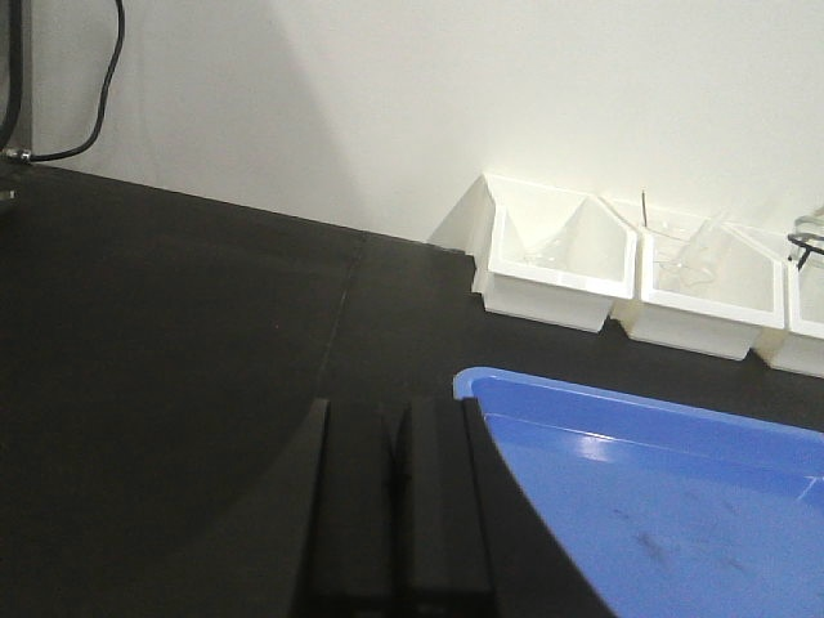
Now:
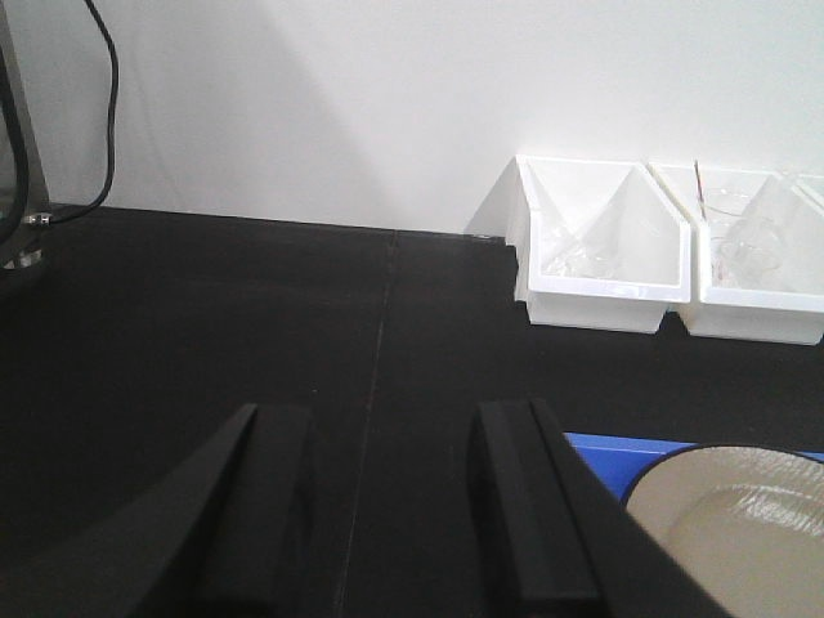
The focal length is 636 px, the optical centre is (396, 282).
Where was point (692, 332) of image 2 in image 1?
[630, 336]
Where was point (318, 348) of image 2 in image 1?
[282, 298]
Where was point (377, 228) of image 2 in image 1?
[346, 226]
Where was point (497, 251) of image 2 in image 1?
[457, 259]
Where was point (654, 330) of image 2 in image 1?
[597, 329]
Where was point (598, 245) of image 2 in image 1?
[550, 263]
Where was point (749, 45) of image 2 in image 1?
[694, 100]
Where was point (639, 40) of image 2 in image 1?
[600, 82]
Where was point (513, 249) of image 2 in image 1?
[471, 257]
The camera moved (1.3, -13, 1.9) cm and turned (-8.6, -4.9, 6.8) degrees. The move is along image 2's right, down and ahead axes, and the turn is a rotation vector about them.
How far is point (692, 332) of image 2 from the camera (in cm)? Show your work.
Match in image 1: (630, 336)
Lens distortion: small
With the camera's turn undone = (630, 336) rotated by (8.6, 4.9, -6.8) degrees = (694, 208)
Parallax in y = 208 − 332 = -124 px
Pixels from centre = 208 − 282 = -74 px
Depth = (focal length × move down − pixels from centre × move ahead) ÷ parallax = (636 × (-13) − (-74) × 1.9) ÷ (-124) = (-8268 − (-140.6)) ÷ (-124) = -8127.4 ÷ (-124) = 65.5 cm
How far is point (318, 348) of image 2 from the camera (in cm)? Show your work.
Match in image 1: (282, 298)
Lens distortion: small
With the camera's turn undone = (282, 298) rotated by (8.6, 4.9, -6.8) degrees = (334, 213)
Parallax in y = 213 − 348 = -135 px
Pixels from centre = 213 − 282 = -69 px
Depth = (focal length × move down − pixels from centre × move ahead) ÷ parallax = (636 × (-13) − (-69) × 1.9) ÷ (-135) = (-8268 − (-131.1)) ÷ (-135) = -8136.9 ÷ (-135) = 60.3 cm
